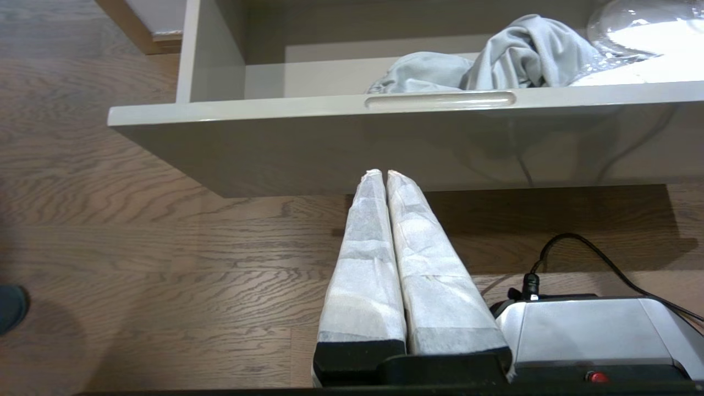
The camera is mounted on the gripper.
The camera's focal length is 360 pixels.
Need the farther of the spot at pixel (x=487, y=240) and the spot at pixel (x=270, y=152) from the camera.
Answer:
The spot at pixel (x=487, y=240).
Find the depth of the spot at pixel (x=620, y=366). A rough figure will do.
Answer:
About 55 cm.
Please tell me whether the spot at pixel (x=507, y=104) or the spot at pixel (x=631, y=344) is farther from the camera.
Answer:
The spot at pixel (x=631, y=344).
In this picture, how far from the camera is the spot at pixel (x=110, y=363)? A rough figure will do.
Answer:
About 83 cm.
